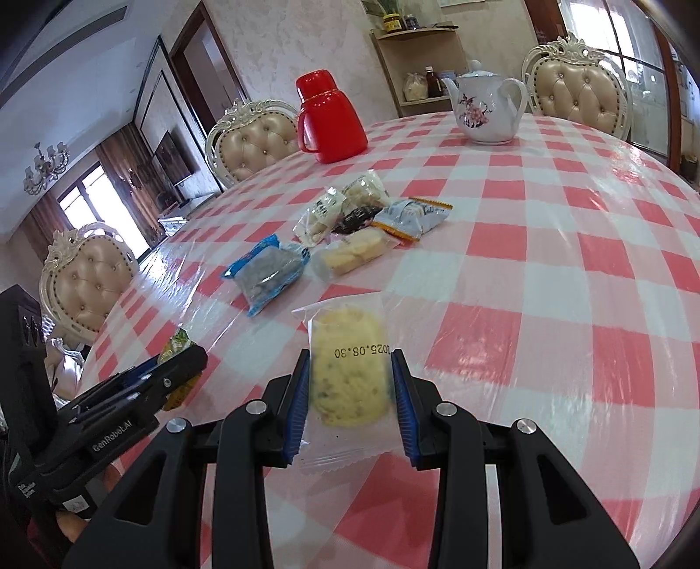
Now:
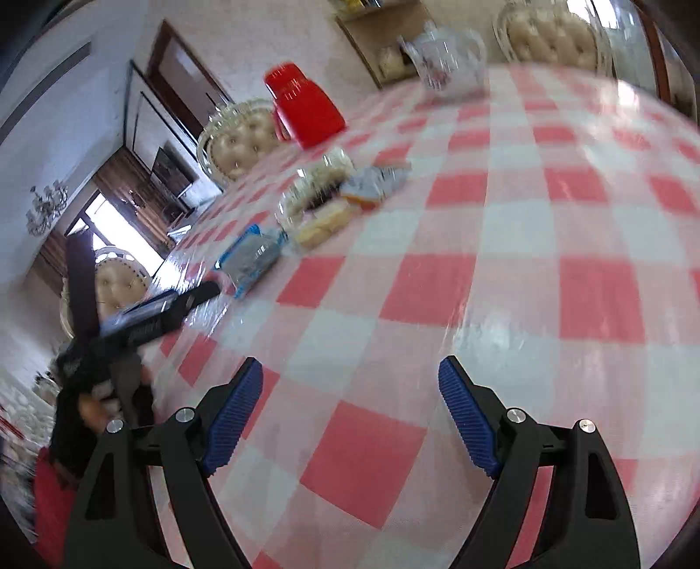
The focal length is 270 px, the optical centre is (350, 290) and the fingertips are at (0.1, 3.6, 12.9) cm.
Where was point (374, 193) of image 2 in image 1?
[415, 229]
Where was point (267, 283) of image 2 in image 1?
[284, 304]
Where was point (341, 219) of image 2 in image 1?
[376, 250]
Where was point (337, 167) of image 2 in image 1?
[372, 192]
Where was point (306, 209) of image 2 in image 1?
[334, 231]
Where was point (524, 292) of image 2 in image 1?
[564, 357]
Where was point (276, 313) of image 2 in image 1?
[297, 341]
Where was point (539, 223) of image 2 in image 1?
[575, 288]
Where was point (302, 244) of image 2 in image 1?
[331, 269]
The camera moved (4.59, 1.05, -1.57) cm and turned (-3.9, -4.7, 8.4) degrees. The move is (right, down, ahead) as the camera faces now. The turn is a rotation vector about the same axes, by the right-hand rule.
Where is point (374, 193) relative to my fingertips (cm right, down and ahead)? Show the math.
Match in image 1: (415, 229)
Lens distortion: small
With the camera's turn undone = (415, 229) rotated by (3.9, 4.7, -8.4) degrees = (429, 197)
Shift in x = 429 − 374 = 55 px
Pixels from centre = 429 − 350 = 79 px
Depth = (focal length × move right − pixels from centre × move ahead) / shift = (270 × 4.59 − 79 × (-1.57)) / 55 = (1239.3 − (-124.03)) / 55 = 1363.33 / 55 = 24.8 cm
Right of the camera ≈ 2.3 cm
Down from the camera ≈ -9.3 cm
From the fingertips = (right, down, depth) − fingertips = (2.3, -9.3, 24.8) − (0.1, 3.6, 12.9) = (2.2, -12.9, 11.9) cm
Between the fingers? no
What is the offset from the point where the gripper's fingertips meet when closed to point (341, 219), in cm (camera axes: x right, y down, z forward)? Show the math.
Match in image 1: (376, 250)
Lens distortion: small
With the camera's turn undone = (376, 250) rotated by (3.9, 4.7, -8.4) degrees = (391, 225)
Shift in x = 391 − 341 = 50 px
Pixels from centre = 391 − 350 = 41 px
Depth = (focal length × move right − pixels from centre × move ahead) / shift = (270 × 4.59 − 41 × (-1.57)) / 50 = (1239.3 − (-64.37)) / 50 = 1303.67 / 50 = 26.1 cm
Right of the camera ≈ -0.9 cm
Down from the camera ≈ -7.0 cm
From the fingertips = (right, down, depth) − fingertips = (-0.9, -7.0, 26.1) − (0.1, 3.6, 12.9) = (-1.0, -10.6, 13.2) cm
Between the fingers? no
